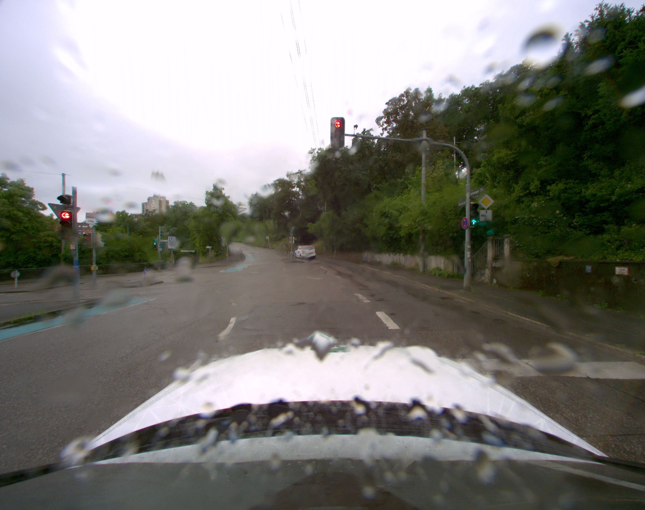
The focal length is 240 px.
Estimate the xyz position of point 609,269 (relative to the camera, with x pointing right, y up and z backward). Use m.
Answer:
(7.04, -0.40, -6.02)

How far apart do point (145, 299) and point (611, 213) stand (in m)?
14.9

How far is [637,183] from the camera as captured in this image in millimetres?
5647

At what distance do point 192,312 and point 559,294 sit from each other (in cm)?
1072

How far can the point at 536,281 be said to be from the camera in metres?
8.07

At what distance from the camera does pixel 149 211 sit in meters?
76.0

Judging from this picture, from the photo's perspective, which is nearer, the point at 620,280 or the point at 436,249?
the point at 620,280

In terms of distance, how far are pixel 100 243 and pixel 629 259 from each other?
73.0 ft

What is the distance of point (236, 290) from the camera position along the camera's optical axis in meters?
10.4

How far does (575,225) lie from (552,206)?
820 millimetres

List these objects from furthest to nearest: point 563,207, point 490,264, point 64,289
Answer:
point 64,289 → point 490,264 → point 563,207

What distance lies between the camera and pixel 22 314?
21.7ft

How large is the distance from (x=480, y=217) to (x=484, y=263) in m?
3.08

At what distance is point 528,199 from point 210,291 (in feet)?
41.6

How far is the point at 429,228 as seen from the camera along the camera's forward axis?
44.8 feet

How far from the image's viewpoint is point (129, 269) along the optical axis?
24107 mm

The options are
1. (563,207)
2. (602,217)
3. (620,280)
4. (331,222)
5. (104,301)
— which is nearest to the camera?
(620,280)

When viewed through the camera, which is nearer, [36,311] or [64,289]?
[36,311]

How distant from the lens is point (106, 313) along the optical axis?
274 inches

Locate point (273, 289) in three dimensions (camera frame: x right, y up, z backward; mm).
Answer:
(-2286, -1508, -10337)

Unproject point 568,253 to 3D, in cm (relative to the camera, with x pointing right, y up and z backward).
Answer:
(741, 1, -740)

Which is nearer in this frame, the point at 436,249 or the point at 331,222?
the point at 436,249

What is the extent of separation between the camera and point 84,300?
863 cm
